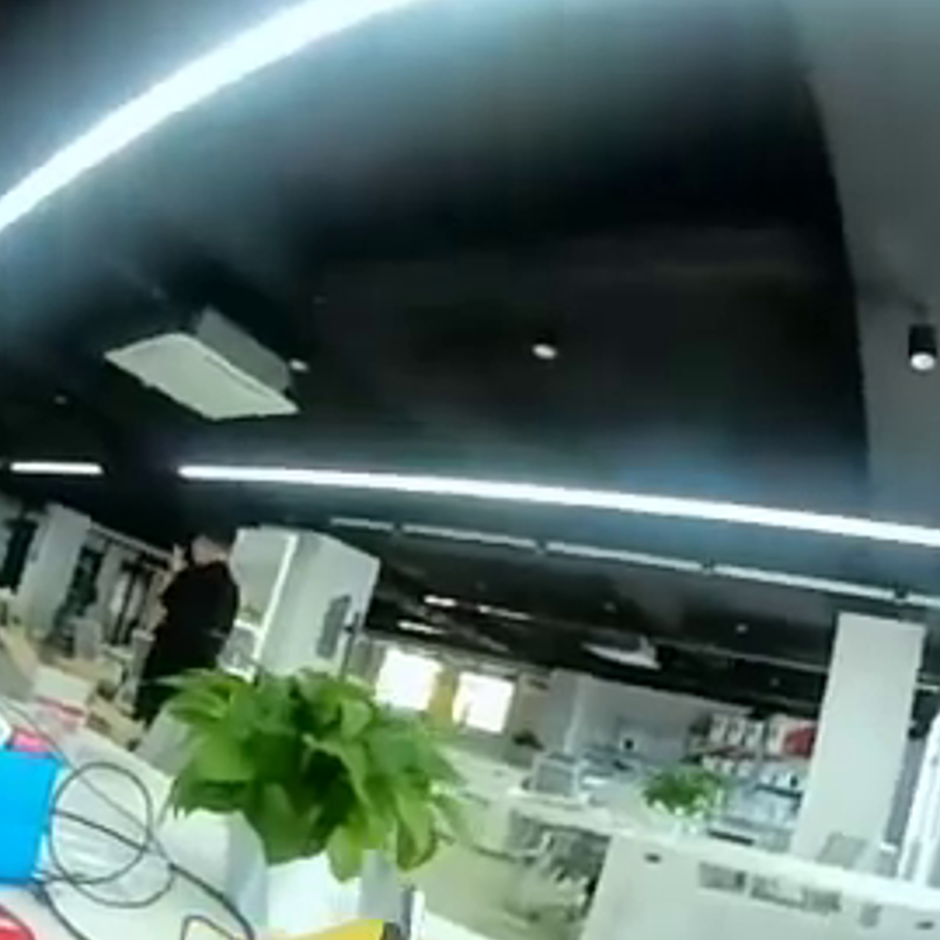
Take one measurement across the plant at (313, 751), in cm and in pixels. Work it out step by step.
Actual size ≈ 20.0 cm
Opposite edges: (313, 673), (313, 854)
Size in pixels = 854 - 673 = 181 px
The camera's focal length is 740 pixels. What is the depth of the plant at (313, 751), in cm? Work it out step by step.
Distance from the camera = focal length * actual size / size in pixels = 740 * 20.0 / 181 = 81.8 cm
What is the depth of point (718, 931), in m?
0.890
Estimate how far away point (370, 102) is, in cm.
202.3
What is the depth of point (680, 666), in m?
5.146
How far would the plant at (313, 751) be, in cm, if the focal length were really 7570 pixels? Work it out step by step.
Distance from the camera = focal length * actual size / size in pixels = 7570 * 20.0 / 181 = 836.5 cm
